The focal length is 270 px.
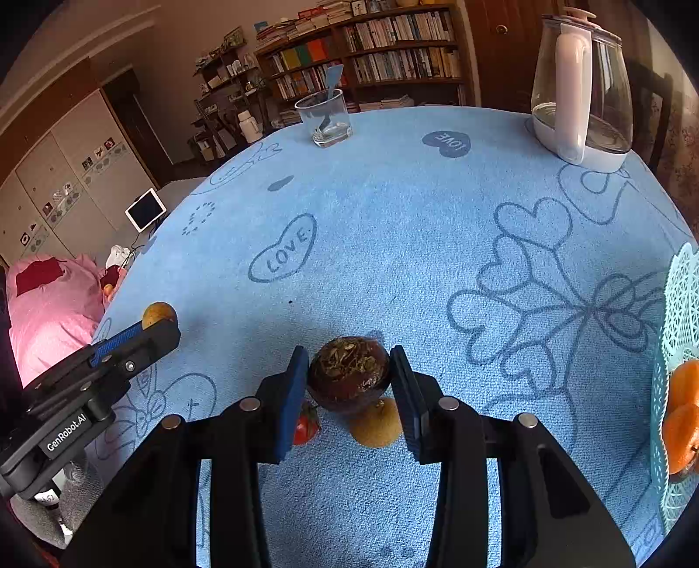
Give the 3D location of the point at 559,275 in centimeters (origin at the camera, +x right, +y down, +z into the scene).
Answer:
(14.9, -0.8, 14.5)

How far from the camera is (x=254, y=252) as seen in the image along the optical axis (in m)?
0.25

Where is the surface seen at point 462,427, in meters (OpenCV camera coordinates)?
(0.034, 0.041, 0.065)

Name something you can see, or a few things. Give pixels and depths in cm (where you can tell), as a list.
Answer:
- dark brown round fruit [350, 374]: 10.6 cm
- turquoise lattice fruit basket [679, 306]

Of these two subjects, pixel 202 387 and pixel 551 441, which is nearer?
pixel 551 441

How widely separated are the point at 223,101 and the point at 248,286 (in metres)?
2.20

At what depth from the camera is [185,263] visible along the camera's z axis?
0.28m

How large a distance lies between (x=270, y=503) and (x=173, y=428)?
0.10 meters

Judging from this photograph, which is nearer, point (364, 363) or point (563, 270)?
point (364, 363)

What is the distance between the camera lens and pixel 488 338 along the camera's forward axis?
141 millimetres

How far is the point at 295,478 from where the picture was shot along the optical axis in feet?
0.40

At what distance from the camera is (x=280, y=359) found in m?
0.17

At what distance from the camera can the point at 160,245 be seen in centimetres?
32.0

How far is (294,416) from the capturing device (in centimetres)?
8.4

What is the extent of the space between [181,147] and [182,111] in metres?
0.80

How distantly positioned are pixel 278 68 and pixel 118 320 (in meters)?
2.40

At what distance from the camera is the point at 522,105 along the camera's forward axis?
3.833 feet

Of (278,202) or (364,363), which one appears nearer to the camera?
(364,363)
